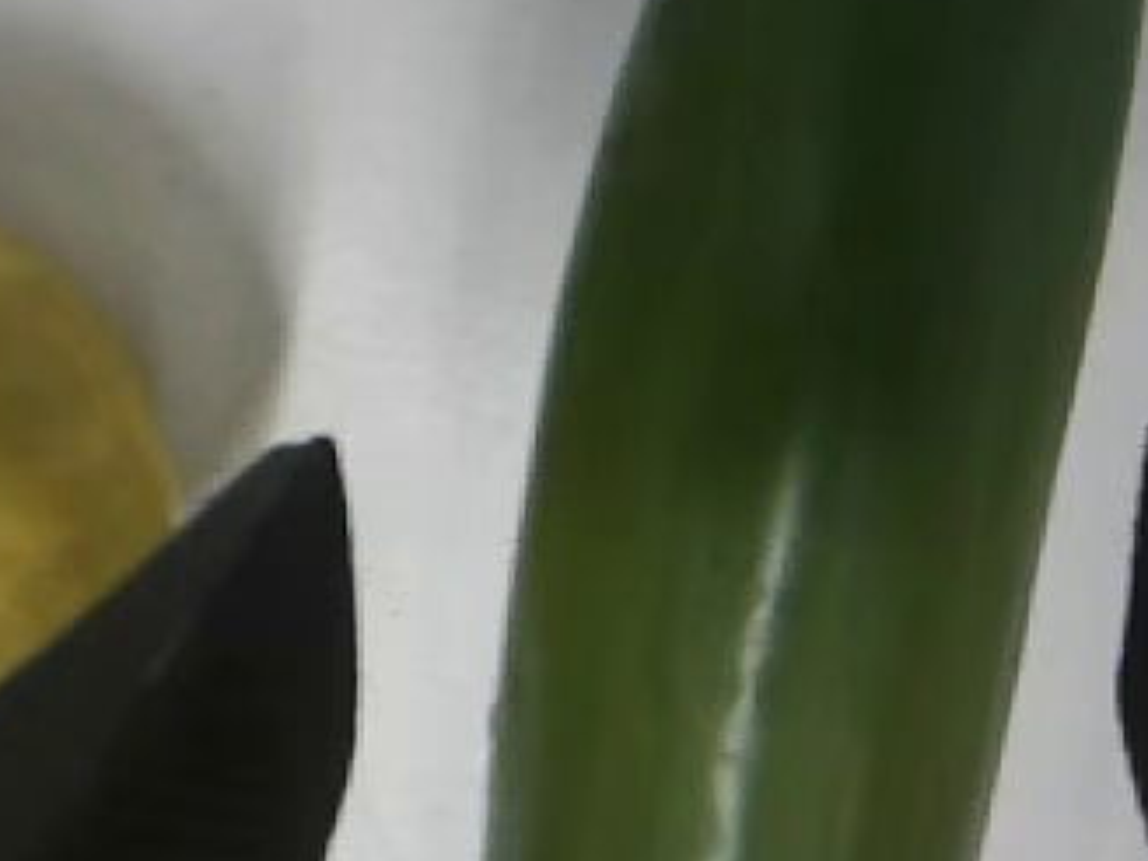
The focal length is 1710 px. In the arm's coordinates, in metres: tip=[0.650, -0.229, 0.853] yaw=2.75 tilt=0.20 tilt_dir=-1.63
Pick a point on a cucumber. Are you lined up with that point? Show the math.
Cucumber: pixel (831, 365)
Going straight down, the gripper lands at: (745, 473)
Gap right in the picture ≈ 0.006 m
Gap up in the picture ≈ 0.009 m
Picture right, in the arm's axes = (cos(yaw), sin(yaw)) = (cos(2.75), sin(2.75)) = (-0.924, 0.382)
Picture up, in the arm's axes = (-sin(yaw), cos(yaw)) = (-0.382, -0.924)
Move = gap right * picture right + gap up * picture up = 0.006 * (-0.924, 0.382) + 0.009 * (-0.382, -0.924) = (-0.009, -0.006) m
Target = tip + move = (0.650, -0.229) + (-0.009, -0.006) = (0.641, -0.235) m
Length of the move = sqrt((-0.009)^2 + (-0.006)^2) = 0.011 m
Lined up (within 0.02 m)? 0.011 < 0.02, so yes
